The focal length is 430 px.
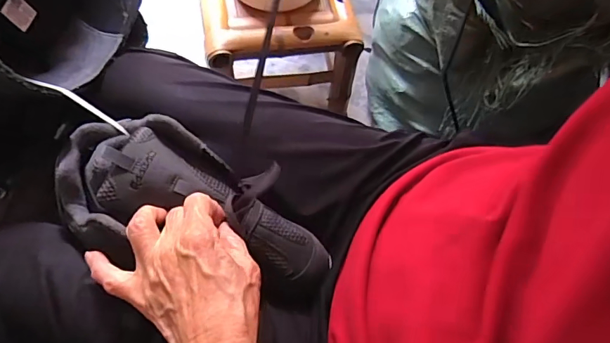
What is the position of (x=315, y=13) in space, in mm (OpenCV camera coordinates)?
(20, -284, 783)

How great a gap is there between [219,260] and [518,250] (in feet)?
0.617

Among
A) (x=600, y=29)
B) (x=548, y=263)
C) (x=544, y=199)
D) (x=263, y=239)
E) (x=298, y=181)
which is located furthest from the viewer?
(x=600, y=29)

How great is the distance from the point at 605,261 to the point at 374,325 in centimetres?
13.9

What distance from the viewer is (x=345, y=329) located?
0.308 m

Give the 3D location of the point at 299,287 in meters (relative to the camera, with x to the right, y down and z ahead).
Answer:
(-0.005, 0.105, 0.392)

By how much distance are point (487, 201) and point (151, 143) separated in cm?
26.9

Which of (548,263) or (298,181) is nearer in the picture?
(548,263)

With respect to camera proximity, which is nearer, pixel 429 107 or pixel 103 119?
pixel 103 119

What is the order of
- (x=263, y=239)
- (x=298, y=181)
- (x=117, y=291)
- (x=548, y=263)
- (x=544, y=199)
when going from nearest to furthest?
(x=548, y=263) < (x=544, y=199) < (x=117, y=291) < (x=263, y=239) < (x=298, y=181)

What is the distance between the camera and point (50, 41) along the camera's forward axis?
1.455ft

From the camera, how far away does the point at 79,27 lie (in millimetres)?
449

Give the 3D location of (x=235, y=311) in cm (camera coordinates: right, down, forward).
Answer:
(-4.3, 8.7, 27.2)

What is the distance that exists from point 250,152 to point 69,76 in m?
0.192

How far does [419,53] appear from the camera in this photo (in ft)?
2.446

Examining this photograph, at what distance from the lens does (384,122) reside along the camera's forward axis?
888 mm

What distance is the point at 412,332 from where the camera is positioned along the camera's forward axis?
269mm

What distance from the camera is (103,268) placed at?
1.031 feet

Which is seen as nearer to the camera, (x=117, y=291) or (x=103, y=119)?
(x=117, y=291)

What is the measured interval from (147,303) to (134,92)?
0.692 ft

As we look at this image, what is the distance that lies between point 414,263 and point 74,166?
0.930 ft

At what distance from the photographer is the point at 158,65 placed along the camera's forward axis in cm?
43.3

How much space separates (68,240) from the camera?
1.198ft
